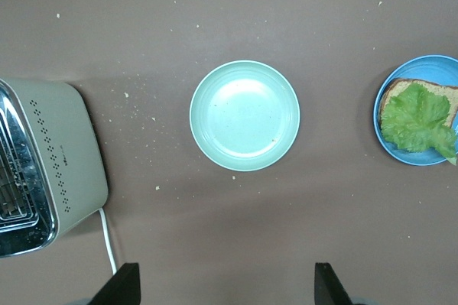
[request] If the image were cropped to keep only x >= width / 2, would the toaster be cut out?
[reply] yes
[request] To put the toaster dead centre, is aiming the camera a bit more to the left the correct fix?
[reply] yes
